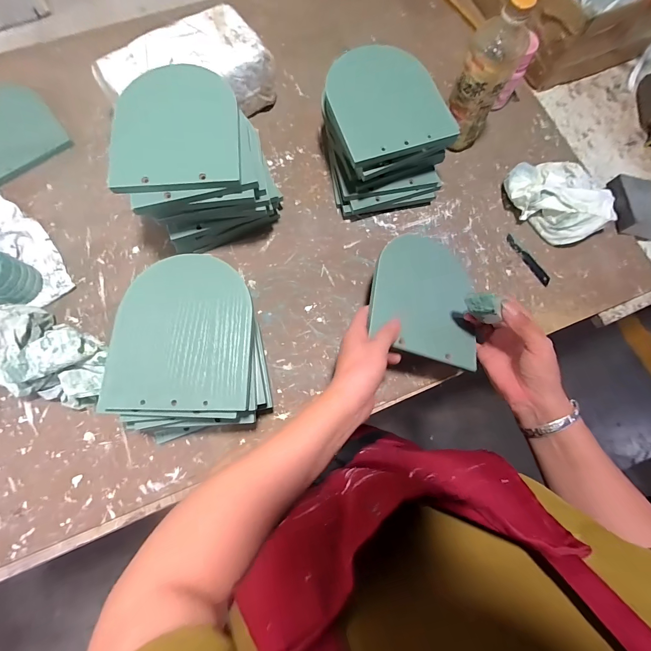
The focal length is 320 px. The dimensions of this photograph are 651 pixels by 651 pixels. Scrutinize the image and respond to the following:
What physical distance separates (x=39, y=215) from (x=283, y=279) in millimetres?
407

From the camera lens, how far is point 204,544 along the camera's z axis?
9.07 inches

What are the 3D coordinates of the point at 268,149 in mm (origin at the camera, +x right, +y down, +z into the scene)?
(-99, -306, 558)

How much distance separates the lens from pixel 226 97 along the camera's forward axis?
1.273ft

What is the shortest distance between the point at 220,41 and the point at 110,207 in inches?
12.05

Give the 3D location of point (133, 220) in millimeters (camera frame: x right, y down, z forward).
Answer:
(-312, -170, 520)

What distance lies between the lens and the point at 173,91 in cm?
38.1

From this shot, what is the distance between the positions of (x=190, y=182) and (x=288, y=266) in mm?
181

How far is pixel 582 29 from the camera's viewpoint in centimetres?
52.7

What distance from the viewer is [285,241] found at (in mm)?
516

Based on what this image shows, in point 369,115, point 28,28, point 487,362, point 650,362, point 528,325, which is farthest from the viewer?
point 650,362

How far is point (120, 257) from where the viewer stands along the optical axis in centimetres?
50.4

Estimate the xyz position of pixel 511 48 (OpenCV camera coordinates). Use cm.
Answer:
(24.0, -35.7, 41.3)

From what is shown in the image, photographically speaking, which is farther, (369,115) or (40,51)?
(40,51)

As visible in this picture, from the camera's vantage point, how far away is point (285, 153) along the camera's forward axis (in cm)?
56.0

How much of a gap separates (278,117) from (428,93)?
0.893ft

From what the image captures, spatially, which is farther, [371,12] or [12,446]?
[371,12]

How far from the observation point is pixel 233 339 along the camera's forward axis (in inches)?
13.74

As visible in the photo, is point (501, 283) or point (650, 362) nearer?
point (501, 283)

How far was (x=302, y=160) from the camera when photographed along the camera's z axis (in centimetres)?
55.8

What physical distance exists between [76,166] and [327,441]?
608mm

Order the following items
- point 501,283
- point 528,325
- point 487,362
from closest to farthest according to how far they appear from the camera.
point 528,325 → point 487,362 → point 501,283

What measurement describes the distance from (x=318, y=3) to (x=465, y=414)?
50.04 inches
